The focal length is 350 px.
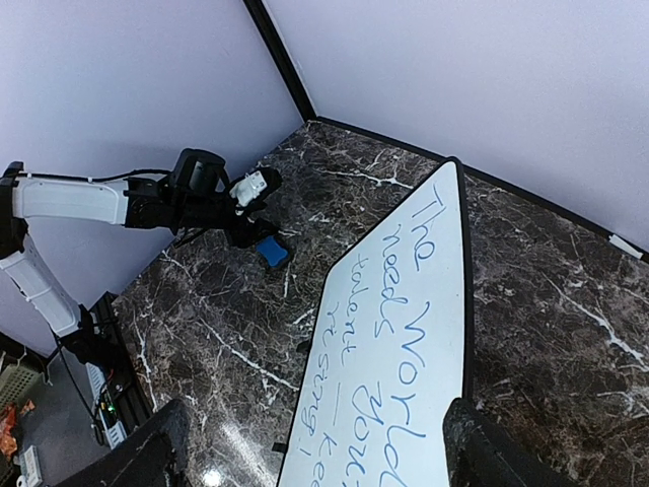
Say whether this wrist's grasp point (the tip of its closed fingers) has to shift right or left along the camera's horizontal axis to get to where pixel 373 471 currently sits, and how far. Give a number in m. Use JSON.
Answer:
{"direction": "right", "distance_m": 0.045}

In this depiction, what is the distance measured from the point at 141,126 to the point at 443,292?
708 millimetres

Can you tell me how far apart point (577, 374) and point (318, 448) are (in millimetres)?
330

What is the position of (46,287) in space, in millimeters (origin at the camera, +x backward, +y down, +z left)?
(-444, 70, 436)

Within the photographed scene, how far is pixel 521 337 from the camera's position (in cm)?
39.0

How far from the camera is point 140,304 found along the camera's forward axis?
2.293 feet

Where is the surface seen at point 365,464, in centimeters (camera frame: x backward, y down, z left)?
(-24.0, 17.7, -4.1)

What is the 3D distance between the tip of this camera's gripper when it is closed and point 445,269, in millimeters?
201

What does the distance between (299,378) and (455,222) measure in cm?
32.4

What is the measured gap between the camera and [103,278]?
2.505 feet

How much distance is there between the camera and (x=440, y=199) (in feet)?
1.018

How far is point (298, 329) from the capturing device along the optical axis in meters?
0.527

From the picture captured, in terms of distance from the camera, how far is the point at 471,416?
0.079 meters

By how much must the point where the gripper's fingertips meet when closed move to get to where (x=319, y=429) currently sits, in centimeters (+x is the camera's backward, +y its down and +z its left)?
(-24.4, 14.6, -0.5)

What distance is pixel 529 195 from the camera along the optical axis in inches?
19.98

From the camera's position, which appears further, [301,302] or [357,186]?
[357,186]

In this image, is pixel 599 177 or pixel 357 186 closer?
pixel 599 177

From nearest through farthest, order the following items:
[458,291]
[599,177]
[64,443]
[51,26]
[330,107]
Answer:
[458,291], [599,177], [51,26], [64,443], [330,107]

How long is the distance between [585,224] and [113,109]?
91.5cm

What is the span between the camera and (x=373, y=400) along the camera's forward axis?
276 millimetres

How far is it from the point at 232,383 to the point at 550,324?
1.554 feet

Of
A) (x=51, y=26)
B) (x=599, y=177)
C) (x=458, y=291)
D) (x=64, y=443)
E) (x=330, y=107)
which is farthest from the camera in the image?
(x=330, y=107)

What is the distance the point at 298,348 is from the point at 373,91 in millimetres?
520

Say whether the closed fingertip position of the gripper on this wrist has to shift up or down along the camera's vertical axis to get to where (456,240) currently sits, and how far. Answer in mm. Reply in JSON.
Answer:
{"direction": "up", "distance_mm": 55}

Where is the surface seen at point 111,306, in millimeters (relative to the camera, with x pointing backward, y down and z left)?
(-738, 152, 496)

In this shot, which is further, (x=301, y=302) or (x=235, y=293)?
(x=235, y=293)

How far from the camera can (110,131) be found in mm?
634
